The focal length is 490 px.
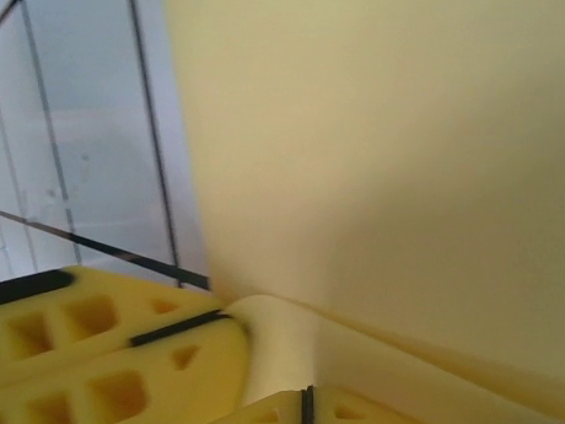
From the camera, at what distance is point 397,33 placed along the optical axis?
66 mm

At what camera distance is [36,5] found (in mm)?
186

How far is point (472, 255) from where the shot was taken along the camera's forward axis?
0.06 m

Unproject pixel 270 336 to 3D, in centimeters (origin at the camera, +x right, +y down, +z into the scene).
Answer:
(-0.2, 2.6, 10.2)

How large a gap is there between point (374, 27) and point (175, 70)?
0.197 feet

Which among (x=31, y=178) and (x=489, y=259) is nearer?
(x=489, y=259)

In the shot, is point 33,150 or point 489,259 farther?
point 33,150

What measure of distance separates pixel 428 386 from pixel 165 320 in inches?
2.21

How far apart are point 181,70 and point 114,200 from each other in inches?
2.68

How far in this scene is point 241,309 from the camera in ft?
0.35

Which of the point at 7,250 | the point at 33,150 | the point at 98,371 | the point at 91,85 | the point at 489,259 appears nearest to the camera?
the point at 489,259

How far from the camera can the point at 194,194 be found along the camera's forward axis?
0.394 feet

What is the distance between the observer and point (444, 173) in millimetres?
64

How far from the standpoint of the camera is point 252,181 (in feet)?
0.33

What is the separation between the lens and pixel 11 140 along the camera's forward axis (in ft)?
0.89

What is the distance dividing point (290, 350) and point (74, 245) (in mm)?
153

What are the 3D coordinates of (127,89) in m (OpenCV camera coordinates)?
(-0.043, -0.034, 0.139)

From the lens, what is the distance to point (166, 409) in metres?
0.09

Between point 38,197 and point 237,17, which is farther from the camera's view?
point 38,197

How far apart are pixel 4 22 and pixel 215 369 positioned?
0.691 feet

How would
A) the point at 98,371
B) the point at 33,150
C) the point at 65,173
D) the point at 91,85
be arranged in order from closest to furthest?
the point at 98,371 → the point at 91,85 → the point at 65,173 → the point at 33,150

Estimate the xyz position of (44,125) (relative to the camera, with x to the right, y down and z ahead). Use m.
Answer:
(-0.102, -0.037, 0.212)
